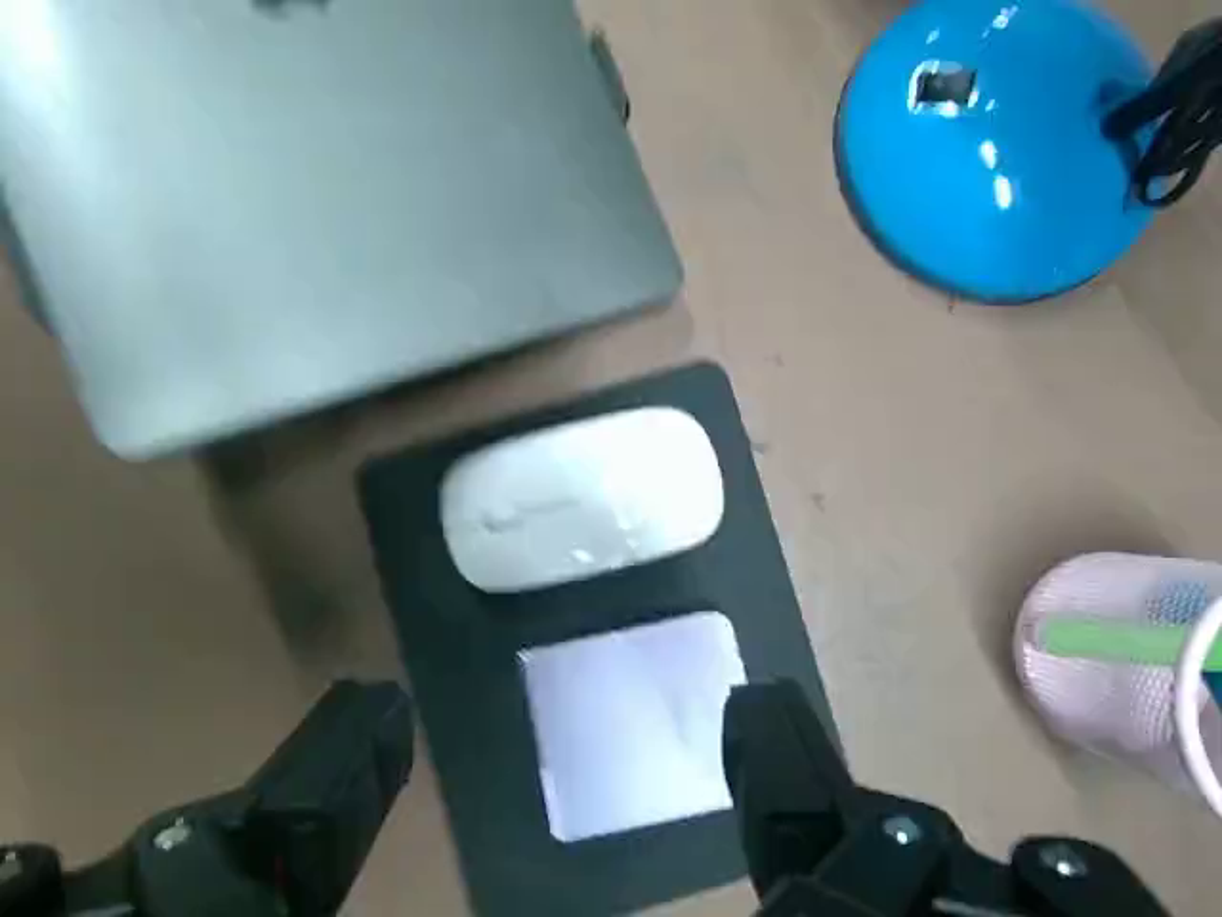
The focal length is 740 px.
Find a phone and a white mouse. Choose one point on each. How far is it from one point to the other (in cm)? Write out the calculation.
Phone: pixel (642, 719), depth ≈ 28.7 cm
White mouse: pixel (583, 495), depth ≈ 28.5 cm
Offset in the image plane ≈ 9.0 cm
Depth offset = 28.7 - 28.5 = 0.2 cm
Total distance = √(offset in the image plane² + depth offset²) = √(9.0² + 0.2²) = 9.0 cm
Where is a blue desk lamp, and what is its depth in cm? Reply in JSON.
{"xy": [993, 142], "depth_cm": 31.3}
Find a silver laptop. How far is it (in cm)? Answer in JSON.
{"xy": [325, 190], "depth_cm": 25.5}
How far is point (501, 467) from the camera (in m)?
0.288
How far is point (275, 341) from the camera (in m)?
0.241
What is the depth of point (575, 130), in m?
0.290
